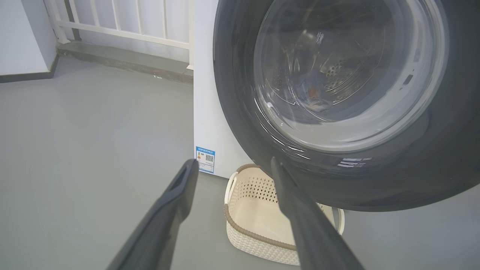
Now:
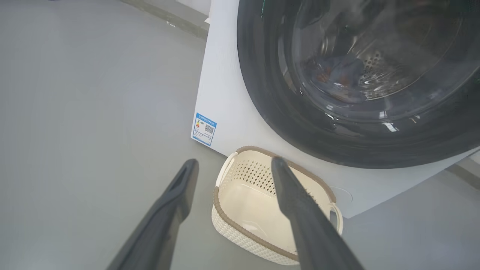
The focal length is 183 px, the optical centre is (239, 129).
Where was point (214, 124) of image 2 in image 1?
[213, 153]
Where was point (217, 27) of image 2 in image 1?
[200, 76]
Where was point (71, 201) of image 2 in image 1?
[101, 247]
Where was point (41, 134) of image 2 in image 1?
[63, 194]
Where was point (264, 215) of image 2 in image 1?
[275, 224]
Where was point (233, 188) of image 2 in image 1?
[242, 206]
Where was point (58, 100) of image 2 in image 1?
[73, 162]
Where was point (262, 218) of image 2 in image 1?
[274, 227]
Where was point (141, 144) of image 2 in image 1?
[152, 185]
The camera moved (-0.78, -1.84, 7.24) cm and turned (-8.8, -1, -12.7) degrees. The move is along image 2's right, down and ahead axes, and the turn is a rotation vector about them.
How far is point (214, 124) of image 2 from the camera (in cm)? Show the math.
In image 1: (213, 153)
Lens distortion: small
Without the rotation = (213, 153) rotated by (8.8, 1, 12.7) degrees = (215, 119)
Shift in y = 119 - 124 = -5 px, too small to triangulate
Depth: about 49.6 cm
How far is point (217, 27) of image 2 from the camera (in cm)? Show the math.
In image 1: (200, 76)
Lens distortion: small
Without the rotation = (200, 76) rotated by (8.8, 1, 12.7) degrees = (218, 37)
Shift in y = 37 - 27 = 10 px
Pixels from centre = 37 - 129 = -92 px
Depth = (focal length * move down - pixels from centre * move ahead) / shift = (183 * (-1.84) - (-92) * 7.24) / 10 = (-336.72 - (-666.08)) / 10 = 329.36 / 10 = 32.9 cm
